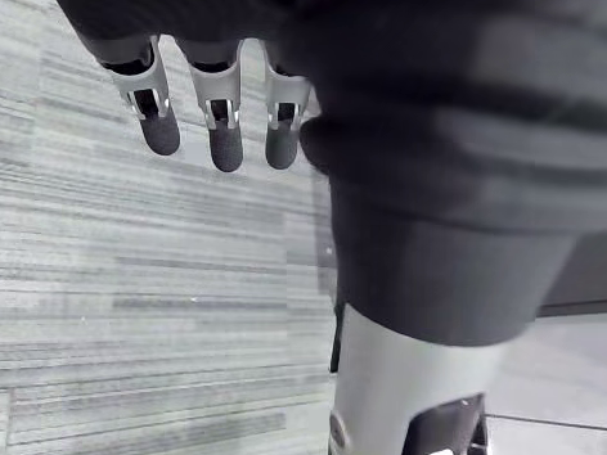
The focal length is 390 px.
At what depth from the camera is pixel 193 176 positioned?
2.419 ft

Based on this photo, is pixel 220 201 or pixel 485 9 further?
pixel 220 201

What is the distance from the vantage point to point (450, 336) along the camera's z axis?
0.203ft

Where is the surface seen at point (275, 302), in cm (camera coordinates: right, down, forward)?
(-5.8, 15.5, 80.2)

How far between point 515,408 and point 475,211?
116.6cm

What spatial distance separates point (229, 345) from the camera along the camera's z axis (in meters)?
0.721

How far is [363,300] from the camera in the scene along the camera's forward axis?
0.212 ft

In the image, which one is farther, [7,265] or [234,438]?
[234,438]

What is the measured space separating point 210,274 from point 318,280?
0.870 feet

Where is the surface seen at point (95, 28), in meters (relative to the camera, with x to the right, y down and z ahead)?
(-0.045, -0.043, 0.083)

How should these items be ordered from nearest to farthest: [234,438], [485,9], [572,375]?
[485,9], [234,438], [572,375]

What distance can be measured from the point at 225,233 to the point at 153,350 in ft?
0.799

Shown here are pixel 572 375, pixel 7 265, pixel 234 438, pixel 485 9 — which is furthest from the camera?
pixel 572 375

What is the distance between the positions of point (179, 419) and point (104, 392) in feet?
0.428

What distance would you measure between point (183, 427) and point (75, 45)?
0.664 meters

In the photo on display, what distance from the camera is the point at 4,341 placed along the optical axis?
1.711 ft

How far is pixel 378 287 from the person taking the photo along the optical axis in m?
0.061

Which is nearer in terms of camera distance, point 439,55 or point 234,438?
point 439,55

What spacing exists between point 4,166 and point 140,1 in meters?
0.633

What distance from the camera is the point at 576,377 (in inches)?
35.19

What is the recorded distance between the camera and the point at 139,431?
60.3 centimetres

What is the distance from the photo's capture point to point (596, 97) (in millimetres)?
47

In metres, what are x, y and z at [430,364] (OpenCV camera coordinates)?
(0.021, 0.022, 0.065)
